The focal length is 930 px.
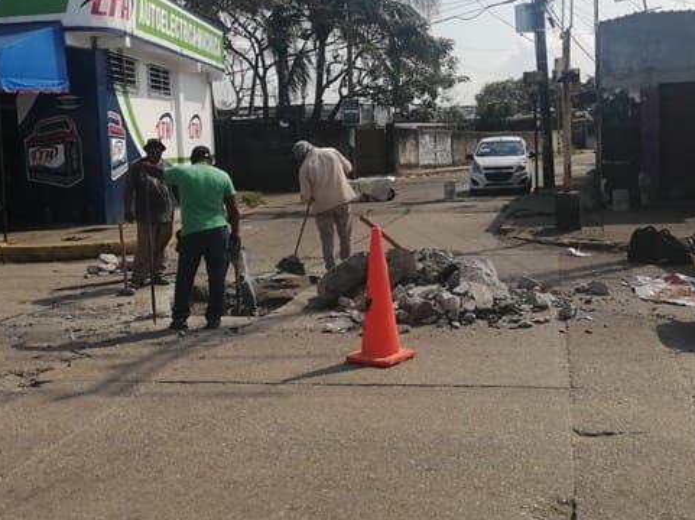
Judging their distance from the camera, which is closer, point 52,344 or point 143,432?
point 143,432

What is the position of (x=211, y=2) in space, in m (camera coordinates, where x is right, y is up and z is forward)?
(-4.52, 8.59, 30.70)

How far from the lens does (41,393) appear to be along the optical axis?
659 centimetres

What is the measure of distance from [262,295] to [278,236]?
6.81 metres

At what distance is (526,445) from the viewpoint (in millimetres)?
4996

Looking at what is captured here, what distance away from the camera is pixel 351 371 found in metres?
6.70

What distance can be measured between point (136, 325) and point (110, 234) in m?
6.42

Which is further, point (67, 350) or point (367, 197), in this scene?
point (367, 197)

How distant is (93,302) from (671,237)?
686 cm

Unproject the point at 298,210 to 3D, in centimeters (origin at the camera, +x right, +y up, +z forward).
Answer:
(-116, 119, 2207)

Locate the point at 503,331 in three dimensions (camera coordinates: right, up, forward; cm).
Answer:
(131, -60, 776)

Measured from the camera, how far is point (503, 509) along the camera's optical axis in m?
4.19

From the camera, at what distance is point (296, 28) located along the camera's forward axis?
33744 mm

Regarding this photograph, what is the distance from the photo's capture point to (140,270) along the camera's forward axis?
11128 millimetres

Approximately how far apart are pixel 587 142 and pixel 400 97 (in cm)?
3558

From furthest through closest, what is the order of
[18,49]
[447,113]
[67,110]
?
1. [447,113]
2. [67,110]
3. [18,49]

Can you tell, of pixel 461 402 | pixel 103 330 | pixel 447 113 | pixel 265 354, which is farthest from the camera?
pixel 447 113

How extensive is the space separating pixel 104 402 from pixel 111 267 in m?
6.27

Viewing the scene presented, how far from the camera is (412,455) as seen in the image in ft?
16.2

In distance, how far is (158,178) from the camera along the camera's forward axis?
1101 cm

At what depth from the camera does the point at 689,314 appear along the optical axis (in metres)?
8.17

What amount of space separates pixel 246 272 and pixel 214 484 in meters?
4.62

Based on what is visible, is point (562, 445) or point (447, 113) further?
point (447, 113)
